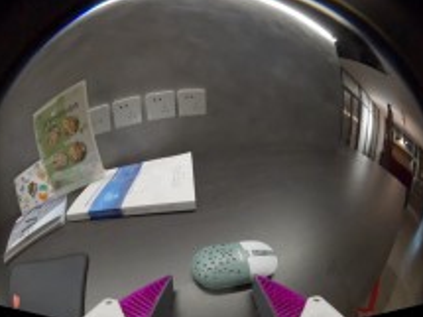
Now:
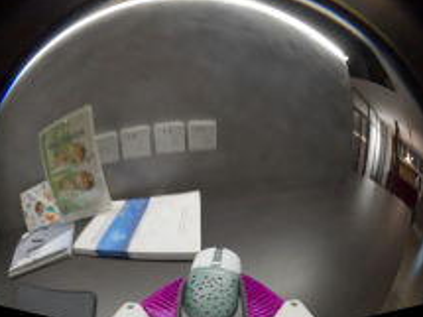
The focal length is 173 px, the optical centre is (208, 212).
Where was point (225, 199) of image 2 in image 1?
[216, 161]
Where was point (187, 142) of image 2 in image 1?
[177, 108]
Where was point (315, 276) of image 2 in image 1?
[313, 224]
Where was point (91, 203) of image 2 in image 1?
[84, 174]
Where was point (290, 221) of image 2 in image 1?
[282, 178]
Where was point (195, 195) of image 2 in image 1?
[187, 156]
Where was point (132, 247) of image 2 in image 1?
[126, 203]
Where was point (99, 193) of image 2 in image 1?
[91, 163]
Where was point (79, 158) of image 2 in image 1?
[73, 130]
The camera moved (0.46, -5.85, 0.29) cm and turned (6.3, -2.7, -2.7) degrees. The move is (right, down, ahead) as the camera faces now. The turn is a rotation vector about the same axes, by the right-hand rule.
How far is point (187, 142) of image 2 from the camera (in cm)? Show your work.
Same point in image 1: (177, 108)
Lens distortion: too large to triangulate
Estimated depth ≈ 49.2 cm
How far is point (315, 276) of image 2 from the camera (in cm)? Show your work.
Same point in image 1: (313, 224)
Lens distortion: too large to triangulate
Estimated depth ≈ 26.1 cm
